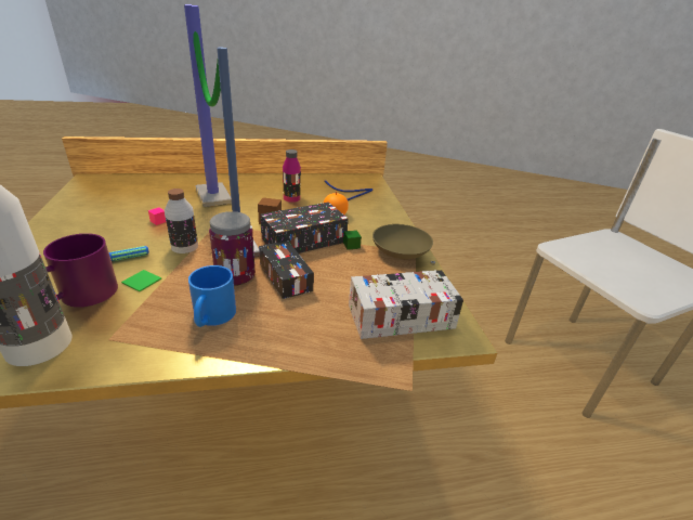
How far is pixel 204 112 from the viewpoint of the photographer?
993mm

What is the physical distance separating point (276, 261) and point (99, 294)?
1.025 ft

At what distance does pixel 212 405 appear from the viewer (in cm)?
136.1

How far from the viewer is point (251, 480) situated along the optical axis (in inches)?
45.75

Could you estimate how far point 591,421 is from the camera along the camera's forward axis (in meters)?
1.404

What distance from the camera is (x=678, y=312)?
1206 mm

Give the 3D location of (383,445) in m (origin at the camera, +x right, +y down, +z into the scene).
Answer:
(0.116, 0.575, 1.279)

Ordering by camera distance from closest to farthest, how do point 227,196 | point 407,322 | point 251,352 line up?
point 251,352
point 407,322
point 227,196

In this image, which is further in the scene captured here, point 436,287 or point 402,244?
point 402,244

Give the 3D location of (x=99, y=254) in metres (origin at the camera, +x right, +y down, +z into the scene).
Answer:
(-0.419, -0.010, 0.699)

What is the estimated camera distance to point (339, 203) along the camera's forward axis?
3.376 ft

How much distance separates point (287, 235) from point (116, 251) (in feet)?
1.134

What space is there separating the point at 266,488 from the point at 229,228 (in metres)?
0.806

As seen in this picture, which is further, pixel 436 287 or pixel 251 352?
pixel 436 287

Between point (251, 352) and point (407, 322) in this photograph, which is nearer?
point (251, 352)

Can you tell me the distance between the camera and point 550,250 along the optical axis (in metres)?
1.446

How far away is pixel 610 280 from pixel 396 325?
973mm

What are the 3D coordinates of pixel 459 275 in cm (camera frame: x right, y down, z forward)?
(57.8, 8.0, 211.0)

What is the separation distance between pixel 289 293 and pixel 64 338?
1.176 ft

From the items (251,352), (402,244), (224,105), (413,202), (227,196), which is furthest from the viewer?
(413,202)

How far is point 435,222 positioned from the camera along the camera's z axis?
260.3 cm

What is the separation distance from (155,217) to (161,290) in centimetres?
27.2

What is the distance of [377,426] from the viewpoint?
1.335 metres
